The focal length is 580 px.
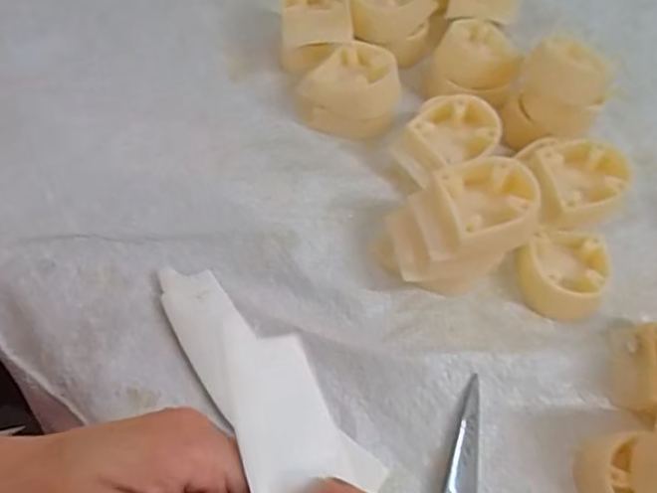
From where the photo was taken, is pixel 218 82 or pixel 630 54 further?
pixel 630 54

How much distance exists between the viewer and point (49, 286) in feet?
1.04

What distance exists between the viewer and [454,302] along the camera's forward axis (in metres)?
0.33

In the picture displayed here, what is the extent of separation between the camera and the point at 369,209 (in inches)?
13.96

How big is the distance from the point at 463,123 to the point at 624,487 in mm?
221

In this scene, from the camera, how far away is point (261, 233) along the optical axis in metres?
0.34

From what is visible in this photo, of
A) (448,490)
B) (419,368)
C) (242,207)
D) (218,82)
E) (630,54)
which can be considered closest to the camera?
(448,490)

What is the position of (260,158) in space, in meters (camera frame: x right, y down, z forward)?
(-0.042, -0.055, 0.363)

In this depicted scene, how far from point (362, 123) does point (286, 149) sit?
0.05 metres

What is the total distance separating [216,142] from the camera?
0.36 meters

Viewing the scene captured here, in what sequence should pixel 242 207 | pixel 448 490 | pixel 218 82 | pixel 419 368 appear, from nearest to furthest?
pixel 448 490 → pixel 419 368 → pixel 242 207 → pixel 218 82

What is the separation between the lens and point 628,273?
0.35m

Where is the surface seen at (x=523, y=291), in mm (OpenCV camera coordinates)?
(112, 26, 336)

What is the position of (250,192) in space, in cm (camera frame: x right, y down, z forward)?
(-4.6, -3.2, 34.4)

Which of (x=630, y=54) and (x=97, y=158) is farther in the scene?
(x=630, y=54)

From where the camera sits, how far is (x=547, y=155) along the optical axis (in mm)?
345

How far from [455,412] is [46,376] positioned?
0.21 metres

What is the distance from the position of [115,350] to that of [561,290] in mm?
242

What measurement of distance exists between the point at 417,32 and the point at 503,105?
8.2cm

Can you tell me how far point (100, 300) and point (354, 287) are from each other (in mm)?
140

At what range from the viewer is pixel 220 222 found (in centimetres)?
33.7

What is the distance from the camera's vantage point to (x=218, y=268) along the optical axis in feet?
1.07

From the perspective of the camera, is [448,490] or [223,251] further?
[223,251]
